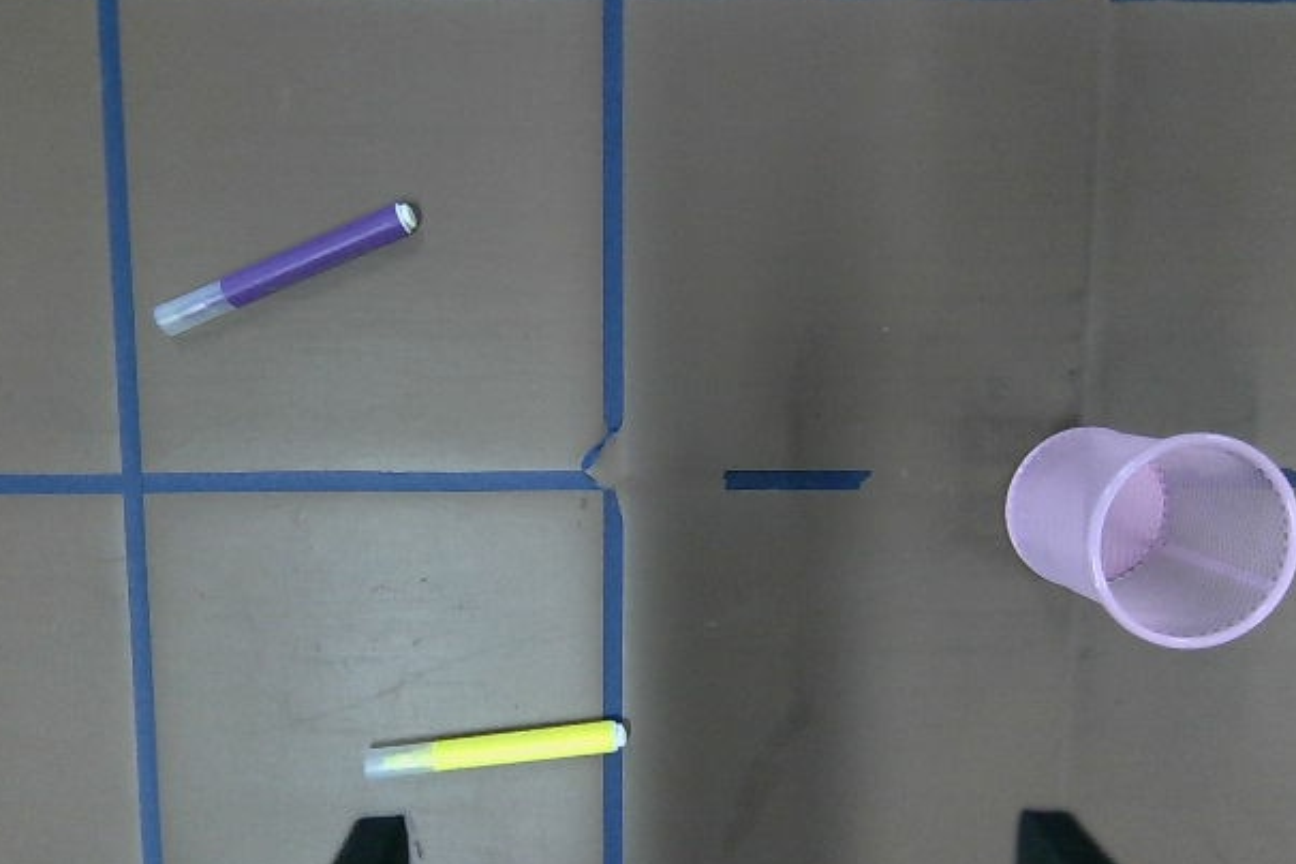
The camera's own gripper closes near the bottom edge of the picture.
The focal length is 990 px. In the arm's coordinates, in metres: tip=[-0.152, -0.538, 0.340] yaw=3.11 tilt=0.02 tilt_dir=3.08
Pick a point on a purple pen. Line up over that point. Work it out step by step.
Purple pen: pixel (285, 272)
Spot straight below the gripper: (652, 510)
Gap right in the image: about -0.175 m
Gap up in the image: about 0.120 m
Image right, in the arm's axes = (cos(yaw), sin(yaw)) = (cos(3.11), sin(3.11)) = (-1.000, 0.032)
Image up, in the arm's axes = (-sin(yaw), cos(yaw)) = (-0.032, -1.000)
Move = gap right * image right + gap up * image up = -0.175 * (-1.000, 0.032) + 0.120 * (-0.032, -1.000) = (0.171, -0.126) m
Target = tip + move = (-0.152, -0.538) + (0.171, -0.126) = (0.019, -0.664) m
Distance to move = sqrt(0.171^2 + (-0.126)^2) = 0.212 m
Lined up before moving (within 0.02 m)? 0.212 >= 0.02, so no
